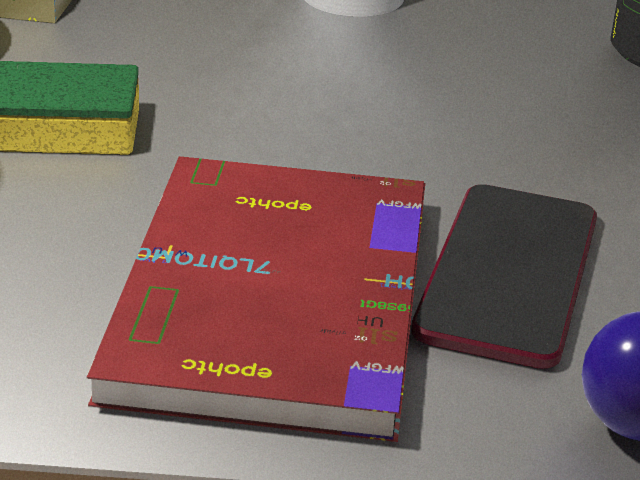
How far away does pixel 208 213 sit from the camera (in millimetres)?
735

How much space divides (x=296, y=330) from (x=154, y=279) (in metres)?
0.078

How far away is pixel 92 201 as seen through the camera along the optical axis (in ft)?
2.529

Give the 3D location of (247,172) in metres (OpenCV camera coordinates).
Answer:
(-0.040, -0.037, 0.773)

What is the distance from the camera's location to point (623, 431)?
606mm

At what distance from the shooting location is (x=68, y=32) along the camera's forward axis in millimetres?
954

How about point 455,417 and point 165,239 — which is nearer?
point 455,417

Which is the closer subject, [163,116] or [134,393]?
[134,393]

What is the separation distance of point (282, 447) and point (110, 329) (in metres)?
0.101

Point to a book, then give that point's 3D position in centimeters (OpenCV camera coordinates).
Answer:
(268, 301), at (-2.4, 2.9, 67.0)

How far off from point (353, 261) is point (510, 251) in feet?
0.289

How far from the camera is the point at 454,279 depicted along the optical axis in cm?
70.9

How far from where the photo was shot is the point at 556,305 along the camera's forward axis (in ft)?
2.278

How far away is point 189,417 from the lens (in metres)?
0.621

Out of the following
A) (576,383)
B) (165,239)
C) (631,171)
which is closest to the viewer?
(576,383)

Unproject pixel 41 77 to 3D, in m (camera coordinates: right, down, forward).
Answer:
(-0.164, -0.095, 0.828)

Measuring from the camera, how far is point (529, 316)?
68.5 centimetres

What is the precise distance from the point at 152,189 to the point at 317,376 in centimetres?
20.6
